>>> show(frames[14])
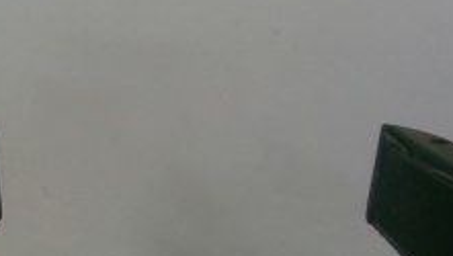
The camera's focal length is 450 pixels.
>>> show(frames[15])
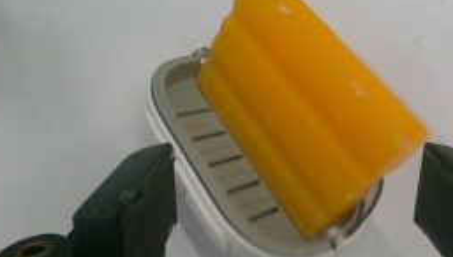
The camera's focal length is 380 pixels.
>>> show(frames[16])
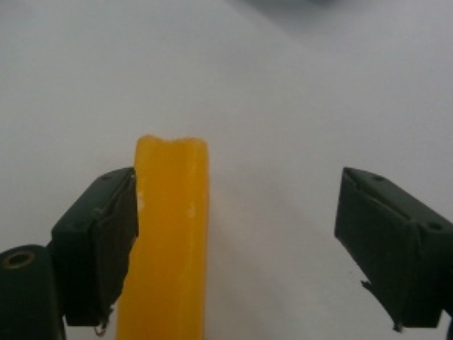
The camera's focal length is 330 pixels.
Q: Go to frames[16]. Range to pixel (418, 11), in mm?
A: 241 mm
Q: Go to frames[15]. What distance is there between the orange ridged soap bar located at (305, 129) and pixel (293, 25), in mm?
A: 47 mm
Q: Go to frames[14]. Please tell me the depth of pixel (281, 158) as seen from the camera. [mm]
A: 174 mm
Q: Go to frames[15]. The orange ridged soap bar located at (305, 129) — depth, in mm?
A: 168 mm
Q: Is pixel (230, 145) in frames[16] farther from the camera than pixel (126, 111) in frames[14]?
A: yes
